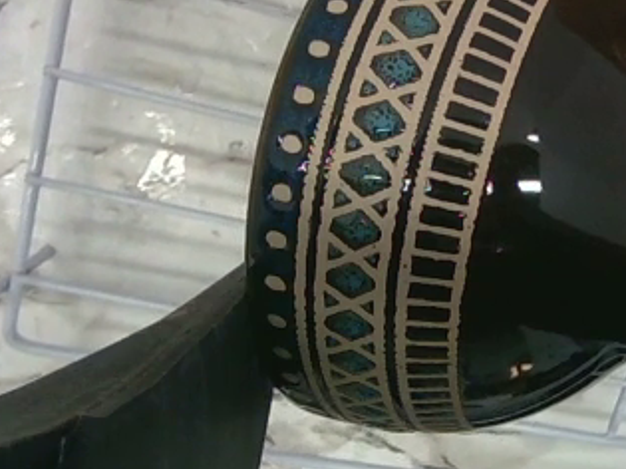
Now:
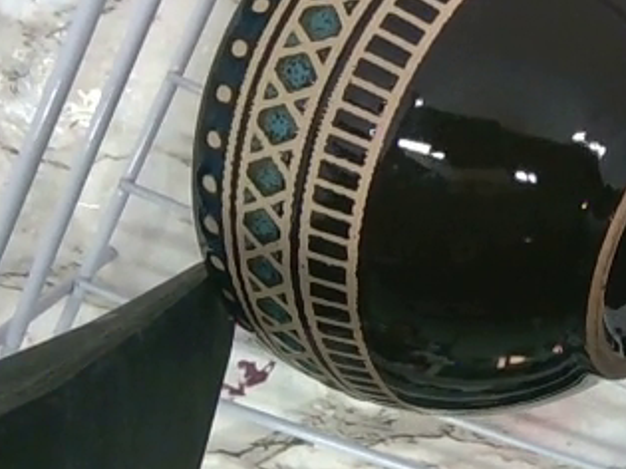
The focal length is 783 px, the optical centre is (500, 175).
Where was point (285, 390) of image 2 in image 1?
hidden
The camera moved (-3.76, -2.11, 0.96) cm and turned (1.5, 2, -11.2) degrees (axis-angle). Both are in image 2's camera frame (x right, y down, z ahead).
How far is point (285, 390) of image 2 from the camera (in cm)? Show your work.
Match in image 1: hidden, so can't triangulate
Estimated depth ≈ 24.7 cm
